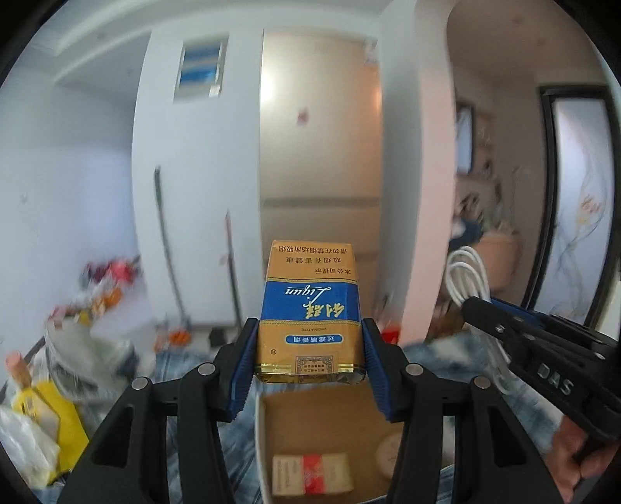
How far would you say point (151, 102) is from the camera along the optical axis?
106.5 centimetres

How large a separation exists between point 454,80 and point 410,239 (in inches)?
58.61

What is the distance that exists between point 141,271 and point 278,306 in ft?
11.269

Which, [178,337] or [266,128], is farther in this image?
[178,337]

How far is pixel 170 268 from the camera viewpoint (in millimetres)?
1466

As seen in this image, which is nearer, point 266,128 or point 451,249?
point 266,128

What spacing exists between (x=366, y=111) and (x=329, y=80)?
0.210 meters

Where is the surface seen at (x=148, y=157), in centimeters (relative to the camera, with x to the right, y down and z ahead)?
(-106.9, -68.6, 120.3)

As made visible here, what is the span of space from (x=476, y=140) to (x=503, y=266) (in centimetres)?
104.1

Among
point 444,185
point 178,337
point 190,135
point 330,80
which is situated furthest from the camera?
point 178,337

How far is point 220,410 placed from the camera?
0.062 m

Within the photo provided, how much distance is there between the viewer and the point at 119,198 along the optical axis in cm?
236.1

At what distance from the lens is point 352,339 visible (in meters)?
0.107

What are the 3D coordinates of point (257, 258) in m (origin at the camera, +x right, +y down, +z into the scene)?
(-0.346, -0.017, 1.542)

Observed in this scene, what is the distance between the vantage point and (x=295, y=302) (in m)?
0.119

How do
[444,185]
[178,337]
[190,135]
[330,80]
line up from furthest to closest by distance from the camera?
[178,337], [190,135], [444,185], [330,80]

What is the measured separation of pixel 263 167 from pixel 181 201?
78.3cm

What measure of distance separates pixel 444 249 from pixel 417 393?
1.375m

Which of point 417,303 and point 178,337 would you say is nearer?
point 417,303

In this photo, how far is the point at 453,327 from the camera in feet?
5.473

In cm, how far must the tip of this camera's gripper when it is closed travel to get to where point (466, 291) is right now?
11.4

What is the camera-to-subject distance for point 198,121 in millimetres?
1190

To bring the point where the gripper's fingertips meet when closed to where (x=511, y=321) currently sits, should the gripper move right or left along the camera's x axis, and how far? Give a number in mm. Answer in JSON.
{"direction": "right", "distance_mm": 121}

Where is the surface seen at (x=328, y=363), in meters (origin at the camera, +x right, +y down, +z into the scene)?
(0.008, 0.045, 0.099)

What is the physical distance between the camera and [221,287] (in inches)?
61.95

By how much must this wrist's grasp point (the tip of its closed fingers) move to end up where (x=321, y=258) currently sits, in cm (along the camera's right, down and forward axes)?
(0.7, -3.6, 1.1)

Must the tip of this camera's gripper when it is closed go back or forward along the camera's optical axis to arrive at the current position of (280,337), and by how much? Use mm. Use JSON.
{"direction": "back", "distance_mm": 24}
